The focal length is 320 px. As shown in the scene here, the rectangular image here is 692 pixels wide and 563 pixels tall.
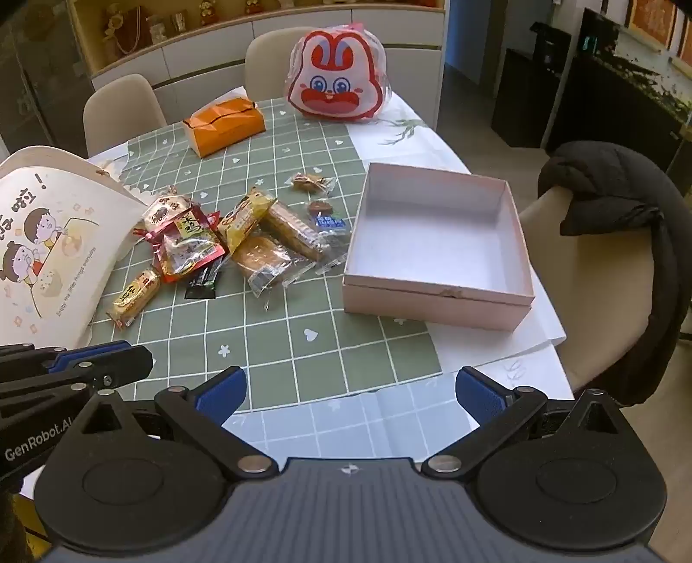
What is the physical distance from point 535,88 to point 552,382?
7.380ft

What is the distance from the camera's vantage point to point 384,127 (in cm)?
60.4

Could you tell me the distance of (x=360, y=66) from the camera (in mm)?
524

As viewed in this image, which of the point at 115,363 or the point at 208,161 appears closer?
the point at 115,363

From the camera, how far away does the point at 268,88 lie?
43.67 inches

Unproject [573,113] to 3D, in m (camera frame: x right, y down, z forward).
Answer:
(1.521, -1.228, 1.561)

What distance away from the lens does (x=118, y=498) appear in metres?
0.037

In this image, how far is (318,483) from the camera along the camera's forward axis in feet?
0.169

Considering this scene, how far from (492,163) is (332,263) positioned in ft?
6.353

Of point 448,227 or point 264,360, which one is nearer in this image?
point 264,360

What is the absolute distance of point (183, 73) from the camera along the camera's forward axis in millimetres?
1073

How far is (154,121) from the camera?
1080mm

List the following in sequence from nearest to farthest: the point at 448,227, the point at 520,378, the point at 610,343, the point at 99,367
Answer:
1. the point at 99,367
2. the point at 520,378
3. the point at 448,227
4. the point at 610,343

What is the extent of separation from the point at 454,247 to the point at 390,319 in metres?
0.143

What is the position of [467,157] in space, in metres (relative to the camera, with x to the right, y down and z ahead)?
(0.765, -0.887, 1.892)

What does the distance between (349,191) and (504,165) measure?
72.71 inches

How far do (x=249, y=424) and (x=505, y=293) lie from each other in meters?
0.287

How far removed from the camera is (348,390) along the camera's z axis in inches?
12.37

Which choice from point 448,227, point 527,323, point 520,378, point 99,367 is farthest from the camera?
point 448,227

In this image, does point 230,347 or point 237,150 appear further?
point 237,150

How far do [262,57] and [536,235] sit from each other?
3.912 feet

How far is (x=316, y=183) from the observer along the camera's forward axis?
0.478 meters

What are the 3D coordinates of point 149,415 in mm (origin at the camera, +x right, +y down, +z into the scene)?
(-55, 33, 71)
